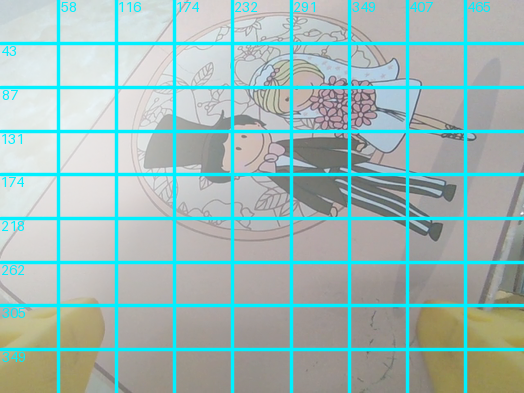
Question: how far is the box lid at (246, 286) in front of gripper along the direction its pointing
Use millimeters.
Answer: About 88 mm

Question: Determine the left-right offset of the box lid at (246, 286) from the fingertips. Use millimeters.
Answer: 8 mm left

